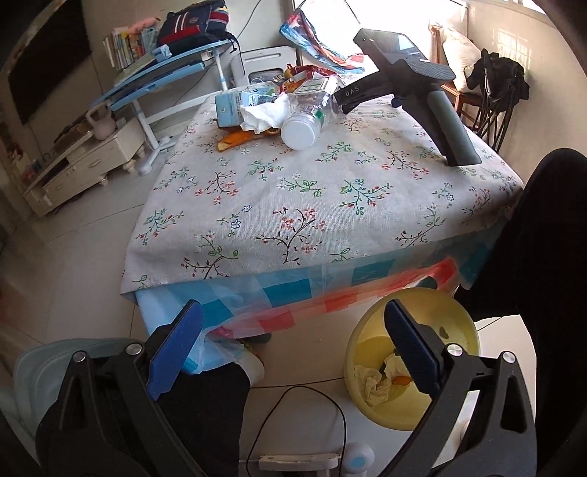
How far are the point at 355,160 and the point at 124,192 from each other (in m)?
1.372

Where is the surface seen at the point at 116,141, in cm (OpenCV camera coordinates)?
(-106.6, -59.0, 97.2)

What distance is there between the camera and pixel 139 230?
200 millimetres

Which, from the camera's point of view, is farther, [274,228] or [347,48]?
[347,48]

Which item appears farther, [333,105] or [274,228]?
[333,105]

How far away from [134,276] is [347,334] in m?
0.487

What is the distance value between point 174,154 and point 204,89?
4.119 ft

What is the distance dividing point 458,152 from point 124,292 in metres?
0.387

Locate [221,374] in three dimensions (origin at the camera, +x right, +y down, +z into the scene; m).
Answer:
(-0.108, 0.206, 0.287)

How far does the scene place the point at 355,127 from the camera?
0.926 ft

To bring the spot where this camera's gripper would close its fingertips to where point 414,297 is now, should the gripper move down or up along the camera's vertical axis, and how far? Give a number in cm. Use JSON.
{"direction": "down", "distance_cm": 6.1}

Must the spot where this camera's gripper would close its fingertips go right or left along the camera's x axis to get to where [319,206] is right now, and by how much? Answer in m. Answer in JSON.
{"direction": "right", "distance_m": 0.023}

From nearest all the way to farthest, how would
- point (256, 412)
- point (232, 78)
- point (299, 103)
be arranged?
point (299, 103) → point (256, 412) → point (232, 78)

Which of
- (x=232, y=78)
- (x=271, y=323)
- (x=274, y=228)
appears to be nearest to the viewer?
(x=274, y=228)

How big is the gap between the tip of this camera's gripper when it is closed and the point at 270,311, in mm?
194

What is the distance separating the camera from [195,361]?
225mm

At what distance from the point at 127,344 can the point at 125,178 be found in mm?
1584

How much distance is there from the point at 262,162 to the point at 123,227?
101.8 cm

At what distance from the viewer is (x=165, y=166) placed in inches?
10.85

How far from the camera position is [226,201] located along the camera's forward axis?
20.8cm

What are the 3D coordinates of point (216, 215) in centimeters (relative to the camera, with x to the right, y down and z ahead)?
(-6.9, -2.1, 19.8)

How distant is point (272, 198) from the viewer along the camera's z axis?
20.1cm

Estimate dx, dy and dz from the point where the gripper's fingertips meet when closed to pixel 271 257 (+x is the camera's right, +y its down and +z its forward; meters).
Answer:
(-0.018, -0.019, 0.063)

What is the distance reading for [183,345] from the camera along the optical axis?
8.3cm

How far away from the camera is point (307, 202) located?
0.192 meters

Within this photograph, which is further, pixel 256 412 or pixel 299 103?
pixel 256 412

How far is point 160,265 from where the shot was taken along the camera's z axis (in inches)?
7.65
